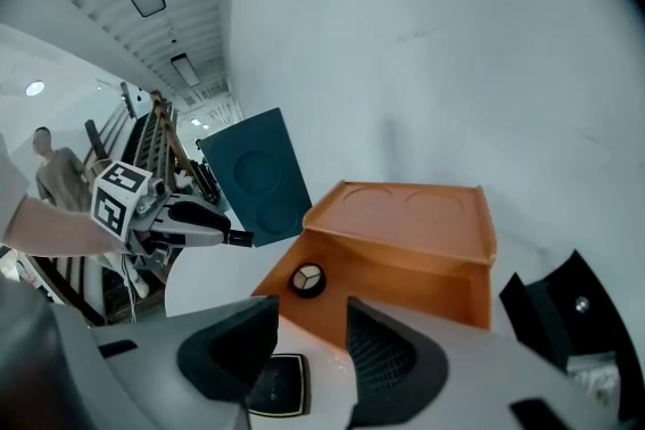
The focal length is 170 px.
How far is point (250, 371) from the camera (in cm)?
6.5
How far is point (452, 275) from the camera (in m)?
0.17
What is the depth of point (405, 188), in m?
0.26
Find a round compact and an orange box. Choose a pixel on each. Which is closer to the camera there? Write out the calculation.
Round compact: at (308, 279), depth ≈ 23.4 cm
Orange box: at (413, 247), depth ≈ 17.0 cm
Depths: 17.0 < 23.4
Closer: orange box
